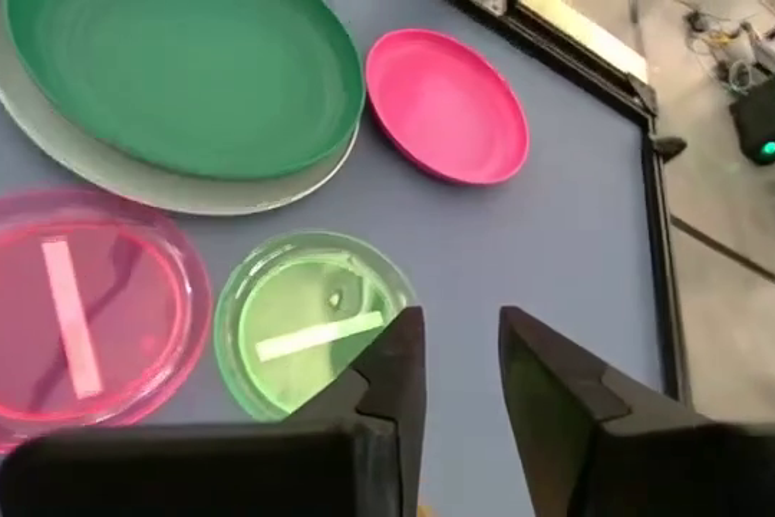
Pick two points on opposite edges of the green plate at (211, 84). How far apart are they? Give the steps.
Real span ≈ 23.3 cm
Edges: (42, 89), (363, 89)
Span in the image = 363 − 42 = 321 px
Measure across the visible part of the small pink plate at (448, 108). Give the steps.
Real span ≈ 19.7 cm
Edges: (378, 40), (512, 174)
Span in the image = √((512 − 378)² + (174 − 40)²) = 190 px
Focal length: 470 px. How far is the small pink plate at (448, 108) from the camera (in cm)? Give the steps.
Distance from the camera = focal length × real span ÷ span in the image = 470 × 19.7 ÷ 190 = 48.7 cm
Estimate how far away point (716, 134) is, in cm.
306.6
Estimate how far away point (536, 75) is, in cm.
64.5
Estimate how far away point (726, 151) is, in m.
3.040
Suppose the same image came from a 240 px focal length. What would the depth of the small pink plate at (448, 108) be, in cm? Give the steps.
Distance from the camera = focal length × real span ÷ span in the image = 240 × 19.7 ÷ 190 = 24.9 cm
